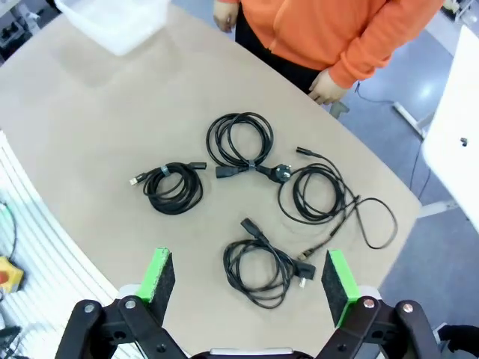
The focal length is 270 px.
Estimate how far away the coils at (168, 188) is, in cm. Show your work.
Actual span ≈ 11.8 cm
Endpoints: (143, 188), (203, 188)
Span in the image = 203 - 143 = 60 px
Depth = focal length × actual span / span in the image = 270 × 11.8 / 60 = 53.1 cm
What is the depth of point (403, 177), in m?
1.58
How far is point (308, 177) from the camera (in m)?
0.56
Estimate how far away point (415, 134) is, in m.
1.69
